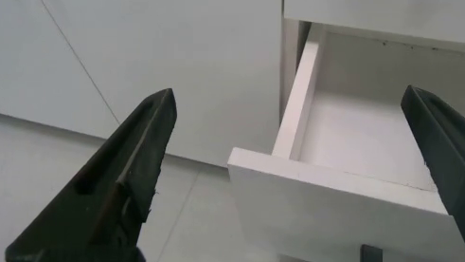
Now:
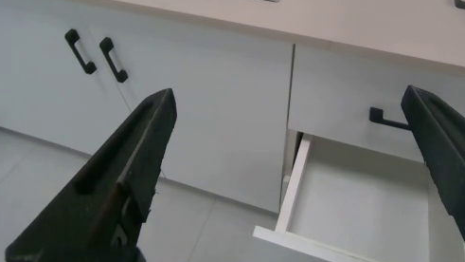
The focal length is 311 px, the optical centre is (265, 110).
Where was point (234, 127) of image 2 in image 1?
[204, 31]
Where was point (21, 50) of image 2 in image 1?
out of view
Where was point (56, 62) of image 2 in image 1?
out of view
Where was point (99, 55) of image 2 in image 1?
out of view
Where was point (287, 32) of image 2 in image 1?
out of view
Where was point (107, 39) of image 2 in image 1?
out of view
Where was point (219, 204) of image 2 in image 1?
[205, 178]
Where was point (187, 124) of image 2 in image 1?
[139, 40]
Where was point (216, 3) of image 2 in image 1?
out of view
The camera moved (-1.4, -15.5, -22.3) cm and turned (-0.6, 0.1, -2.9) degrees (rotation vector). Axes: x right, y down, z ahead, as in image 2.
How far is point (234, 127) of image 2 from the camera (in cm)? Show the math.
Match in image 1: (204, 31)
Lens distortion: small
Without the rotation = (204, 31) rotated by (0.6, -0.1, 2.9) degrees = (207, 24)
Parallax in y = 24 - 127 = -103 px
Pixels from centre = 24 - 110 = -86 px
Depth = (focal length × move down - pixels from centre × move ahead) / parallax = (311 × (-15.5) - (-86) × (-22.3)) / (-103) = (-4820.5 - 1917.8) / (-103) = -6738.3 / (-103) = 65.4 cm
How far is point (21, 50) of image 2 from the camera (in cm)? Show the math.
Match in image 1: out of view, so can't triangulate
Depth ≈ 67.7 cm
